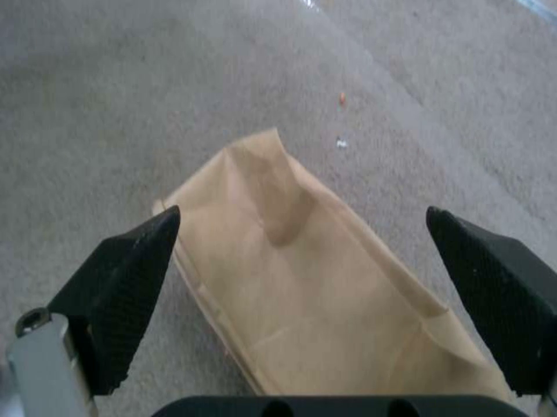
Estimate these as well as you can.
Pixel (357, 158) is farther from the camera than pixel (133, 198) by 56 mm.
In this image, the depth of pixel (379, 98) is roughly 337 mm.
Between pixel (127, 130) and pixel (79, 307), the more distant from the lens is pixel (127, 130).
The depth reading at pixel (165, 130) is 268 mm.
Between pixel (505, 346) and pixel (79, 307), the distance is 118 mm.
